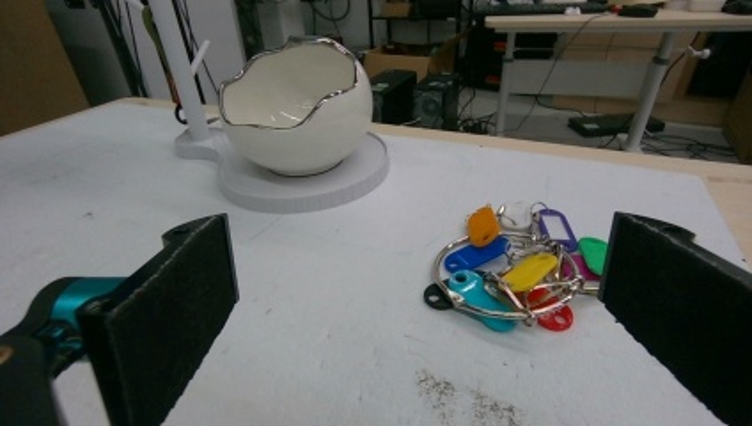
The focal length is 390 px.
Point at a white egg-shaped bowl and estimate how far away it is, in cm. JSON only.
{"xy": [297, 103], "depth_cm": 38.7}
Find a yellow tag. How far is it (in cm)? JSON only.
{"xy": [536, 267], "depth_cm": 22.9}
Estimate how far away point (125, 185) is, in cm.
38.1
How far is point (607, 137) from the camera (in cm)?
193.0
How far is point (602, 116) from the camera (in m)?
2.08
